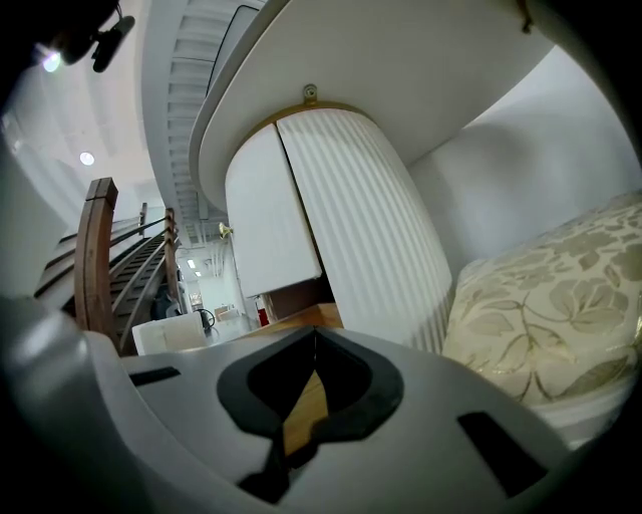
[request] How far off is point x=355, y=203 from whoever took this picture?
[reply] 15.2cm
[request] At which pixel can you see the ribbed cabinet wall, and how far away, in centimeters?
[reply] x=361, y=230, 14.7cm
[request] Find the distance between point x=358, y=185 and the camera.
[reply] 15.5cm
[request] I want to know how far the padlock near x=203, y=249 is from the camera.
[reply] not found
